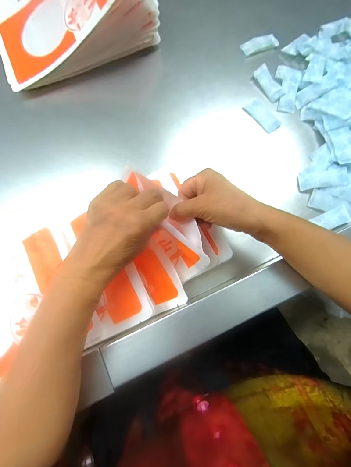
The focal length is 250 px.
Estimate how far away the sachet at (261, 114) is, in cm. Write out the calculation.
Endpoints: (249, 102), (277, 129)
Real size ≈ 6.6 cm
Size in the image = sqrt((277 - 249)^2 + (129 - 102)^2) = 39 px
Depth = focal length * real size / size in the image = 250 * 6.6 / 39 = 42.3 cm
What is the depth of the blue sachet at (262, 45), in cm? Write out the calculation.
Endpoints: (241, 50), (276, 38)
Real size ≈ 6.8 cm
Size in the image = sqrt((276 - 241)^2 + (50 - 38)^2) = 37 px
Depth = focal length * real size / size in the image = 250 * 6.8 / 37 = 45.9 cm
